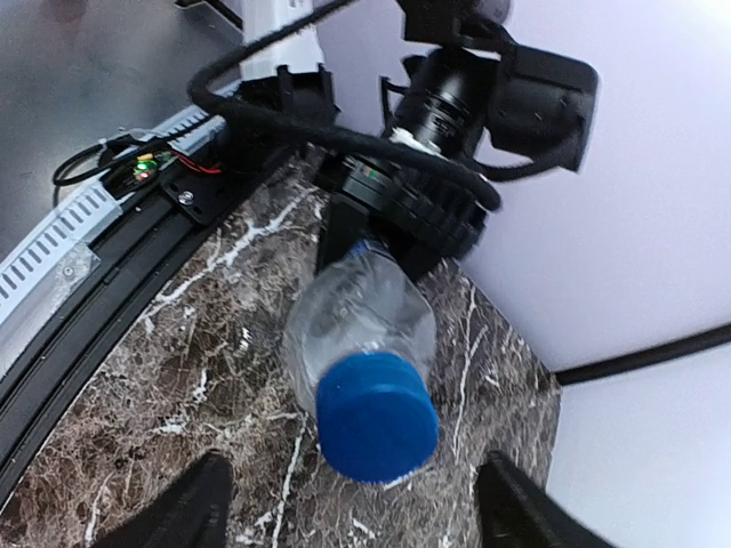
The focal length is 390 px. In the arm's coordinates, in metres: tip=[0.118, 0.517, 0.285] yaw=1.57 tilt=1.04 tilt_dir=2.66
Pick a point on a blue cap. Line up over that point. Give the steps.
Blue cap: at (377, 416)
Spot straight below the gripper: (356, 473)
Error right in the image ~ -0.007 m (as if seen from straight overhead; perspective puts the point's pixel right of the landing spot)
Error up in the image ~ 0.014 m
Image right, in the arm's axes = (cos(yaw), sin(yaw)) = (cos(1.57), sin(1.57)) = (0.001, 1.000)
Image up, in the arm's axes = (-sin(yaw), cos(yaw)) = (-1.000, 0.001)
Move = error right * image right + error up * image up = -0.007 * (0.001, 1.000) + 0.014 * (-1.000, 0.001) = (-0.014, -0.007) m
Target = tip + move = (0.118, 0.517) + (-0.014, -0.007) = (0.104, 0.510) m
Distance to move = sqrt((-0.014)**2 + (-0.007)**2) = 0.016 m
Lined up to begin with (within 0.02 m)? 0.016 < 0.02, so yes
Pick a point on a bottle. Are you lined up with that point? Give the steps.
Bottle: at (356, 408)
Spot straight below the gripper: (356, 473)
Error right in the image ~ -0.011 m
Error up in the image ~ 0.016 m
Image right, in the arm's axes = (cos(yaw), sin(yaw)) = (cos(1.57), sin(1.57)) = (0.001, 1.000)
Image up, in the arm's axes = (-sin(yaw), cos(yaw)) = (-1.000, 0.001)
Move = error right * image right + error up * image up = -0.011 * (0.001, 1.000) + 0.016 * (-1.000, 0.001) = (-0.016, -0.011) m
Target = tip + move = (0.118, 0.517) + (-0.016, -0.011) = (0.102, 0.506) m
Distance to move = sqrt((-0.016)**2 + (-0.011)**2) = 0.019 m
Lined up (within 0.02 m)? 0.019 < 0.02, so yes
